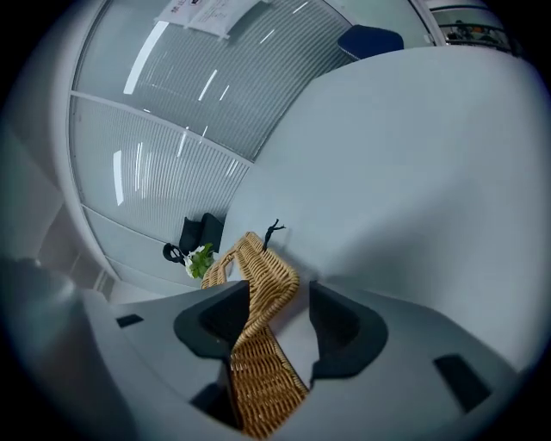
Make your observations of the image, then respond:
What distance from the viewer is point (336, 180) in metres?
0.158

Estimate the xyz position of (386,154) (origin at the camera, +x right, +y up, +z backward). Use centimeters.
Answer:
(11.5, 6.8, -10.5)

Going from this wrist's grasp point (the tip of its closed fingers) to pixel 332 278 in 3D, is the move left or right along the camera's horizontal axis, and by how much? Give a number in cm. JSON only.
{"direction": "right", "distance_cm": 6.1}

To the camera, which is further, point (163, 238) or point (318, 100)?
point (163, 238)

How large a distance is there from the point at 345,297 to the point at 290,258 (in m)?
0.123

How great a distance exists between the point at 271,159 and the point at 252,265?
15.67 inches

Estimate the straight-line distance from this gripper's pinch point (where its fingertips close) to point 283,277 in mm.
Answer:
23

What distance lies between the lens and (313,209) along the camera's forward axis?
0.576 feet

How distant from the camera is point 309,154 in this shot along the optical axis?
237 millimetres

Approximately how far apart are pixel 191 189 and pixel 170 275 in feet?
5.151

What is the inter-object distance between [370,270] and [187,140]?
91.7 cm

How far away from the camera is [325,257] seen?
0.133 metres

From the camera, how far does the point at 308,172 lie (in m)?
0.219

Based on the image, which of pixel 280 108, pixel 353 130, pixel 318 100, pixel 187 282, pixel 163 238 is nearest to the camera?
pixel 353 130

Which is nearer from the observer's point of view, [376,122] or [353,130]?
[376,122]

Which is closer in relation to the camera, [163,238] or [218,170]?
[218,170]

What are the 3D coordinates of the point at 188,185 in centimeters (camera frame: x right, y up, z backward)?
(-59.9, 22.2, -76.0)

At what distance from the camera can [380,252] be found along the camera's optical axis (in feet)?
0.290

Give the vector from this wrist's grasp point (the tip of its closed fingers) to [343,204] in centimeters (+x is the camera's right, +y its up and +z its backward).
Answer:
(8.0, 6.9, -3.1)

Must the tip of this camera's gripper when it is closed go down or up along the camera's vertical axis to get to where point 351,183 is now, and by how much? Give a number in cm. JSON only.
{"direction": "up", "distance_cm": 9.4}

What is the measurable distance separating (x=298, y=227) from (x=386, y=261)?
0.406 feet

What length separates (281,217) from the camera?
24.4 centimetres

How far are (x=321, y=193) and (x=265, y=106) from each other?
684mm

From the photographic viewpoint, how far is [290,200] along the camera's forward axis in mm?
237

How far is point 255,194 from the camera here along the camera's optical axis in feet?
1.495

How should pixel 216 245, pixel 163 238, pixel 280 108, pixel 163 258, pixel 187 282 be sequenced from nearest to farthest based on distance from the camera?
1. pixel 280 108
2. pixel 216 245
3. pixel 163 238
4. pixel 163 258
5. pixel 187 282

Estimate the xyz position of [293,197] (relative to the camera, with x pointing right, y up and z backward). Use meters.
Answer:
(0.027, 0.038, -0.233)
